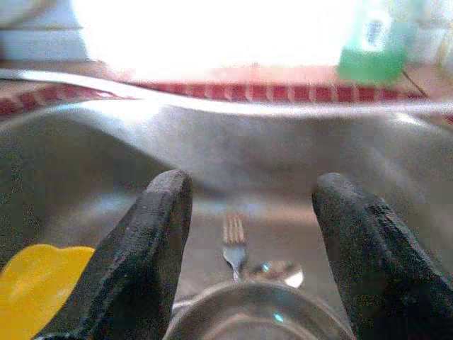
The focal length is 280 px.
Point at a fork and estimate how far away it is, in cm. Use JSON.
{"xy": [235, 255], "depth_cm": 29.9}
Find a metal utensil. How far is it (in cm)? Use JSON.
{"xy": [284, 272], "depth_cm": 28.3}
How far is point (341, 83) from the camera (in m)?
0.273
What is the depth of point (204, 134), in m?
0.280
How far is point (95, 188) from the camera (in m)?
0.327
